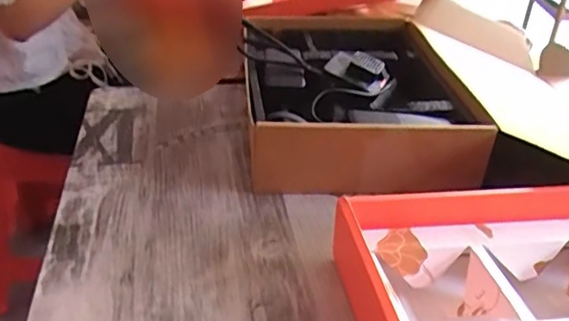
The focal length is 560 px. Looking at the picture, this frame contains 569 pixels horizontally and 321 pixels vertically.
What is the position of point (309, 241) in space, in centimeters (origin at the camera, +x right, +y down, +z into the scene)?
(2.5, 7.9, 54.7)

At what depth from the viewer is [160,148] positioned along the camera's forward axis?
2.262ft

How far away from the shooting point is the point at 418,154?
1.961 feet

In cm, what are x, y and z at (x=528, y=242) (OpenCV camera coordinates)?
(21.8, 7.3, 50.0)

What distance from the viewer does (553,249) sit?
19.72 inches

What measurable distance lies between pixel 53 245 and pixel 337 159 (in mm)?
290

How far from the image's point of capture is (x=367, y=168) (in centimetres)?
59.9

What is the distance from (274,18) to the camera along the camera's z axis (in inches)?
35.33

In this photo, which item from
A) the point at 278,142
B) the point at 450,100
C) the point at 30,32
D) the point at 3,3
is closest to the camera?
the point at 278,142

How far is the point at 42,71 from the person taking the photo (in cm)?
121.7

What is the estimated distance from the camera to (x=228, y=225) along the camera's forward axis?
0.561 m

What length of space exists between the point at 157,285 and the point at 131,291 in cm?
2.2

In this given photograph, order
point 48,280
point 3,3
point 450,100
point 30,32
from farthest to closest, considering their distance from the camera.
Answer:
point 30,32 → point 3,3 → point 450,100 → point 48,280

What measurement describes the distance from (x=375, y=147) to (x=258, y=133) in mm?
125

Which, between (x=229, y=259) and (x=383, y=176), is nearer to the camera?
(x=229, y=259)

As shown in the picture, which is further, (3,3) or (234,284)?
(3,3)

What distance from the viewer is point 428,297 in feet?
1.570

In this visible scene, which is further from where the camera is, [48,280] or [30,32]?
[30,32]

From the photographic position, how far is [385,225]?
0.498 metres

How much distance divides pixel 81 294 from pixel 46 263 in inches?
2.28

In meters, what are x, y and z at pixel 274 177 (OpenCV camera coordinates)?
(-0.011, 0.018, 0.598)

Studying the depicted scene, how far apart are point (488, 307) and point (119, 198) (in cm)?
37.8

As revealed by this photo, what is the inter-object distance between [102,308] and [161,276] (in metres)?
0.057
